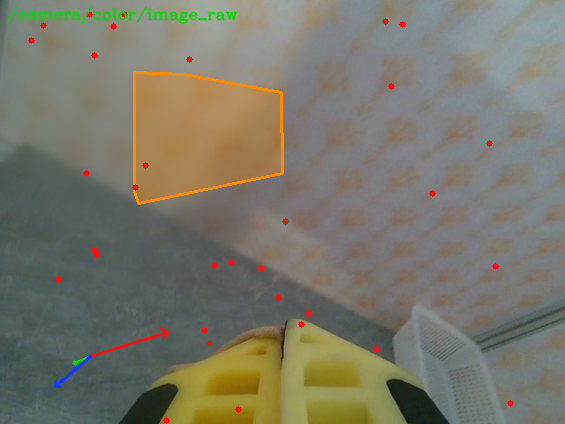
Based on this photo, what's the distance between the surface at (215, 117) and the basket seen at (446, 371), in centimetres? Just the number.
87.2
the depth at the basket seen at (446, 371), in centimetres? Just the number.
91.7
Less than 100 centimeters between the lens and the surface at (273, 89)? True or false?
true
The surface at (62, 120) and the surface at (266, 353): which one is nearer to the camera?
surface at (266, 353)
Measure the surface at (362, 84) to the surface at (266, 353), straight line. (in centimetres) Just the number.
50.0
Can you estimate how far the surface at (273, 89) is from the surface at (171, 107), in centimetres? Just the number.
16.5
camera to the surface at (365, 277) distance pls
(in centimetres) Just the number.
79.5
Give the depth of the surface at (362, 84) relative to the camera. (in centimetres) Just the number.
50.4
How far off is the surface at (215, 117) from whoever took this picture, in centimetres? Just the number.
55.7
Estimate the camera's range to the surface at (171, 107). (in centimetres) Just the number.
54.9
